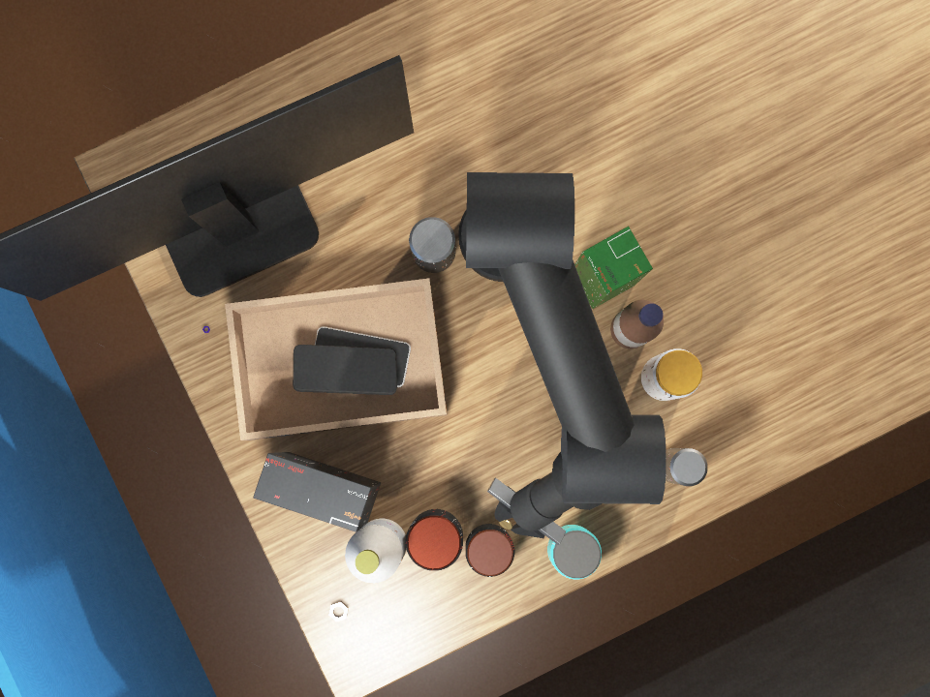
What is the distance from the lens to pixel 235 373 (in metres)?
1.911

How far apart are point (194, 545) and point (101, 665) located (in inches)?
22.73

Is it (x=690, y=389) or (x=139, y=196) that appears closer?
(x=139, y=196)

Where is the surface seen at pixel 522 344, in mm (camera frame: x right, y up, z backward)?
(87, 7, -1989)

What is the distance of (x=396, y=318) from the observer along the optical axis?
1.989m

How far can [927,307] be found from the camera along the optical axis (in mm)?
1993

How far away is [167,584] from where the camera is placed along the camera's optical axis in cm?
261.6

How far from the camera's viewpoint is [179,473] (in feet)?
8.632

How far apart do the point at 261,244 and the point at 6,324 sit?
70.9cm

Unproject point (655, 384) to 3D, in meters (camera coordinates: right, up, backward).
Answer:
(0.268, -0.051, -1.858)

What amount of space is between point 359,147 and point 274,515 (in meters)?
0.561

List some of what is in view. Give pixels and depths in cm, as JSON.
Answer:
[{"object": "bottle", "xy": [636, 324], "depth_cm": 181.2}, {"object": "jar", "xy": [489, 550], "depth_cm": 186.8}]

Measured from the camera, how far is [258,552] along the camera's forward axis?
2620 mm

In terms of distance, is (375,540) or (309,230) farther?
(309,230)

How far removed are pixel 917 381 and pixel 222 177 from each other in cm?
106.9

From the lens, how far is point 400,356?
6.484 feet

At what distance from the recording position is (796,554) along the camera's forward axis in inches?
100.11

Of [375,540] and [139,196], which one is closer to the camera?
[139,196]
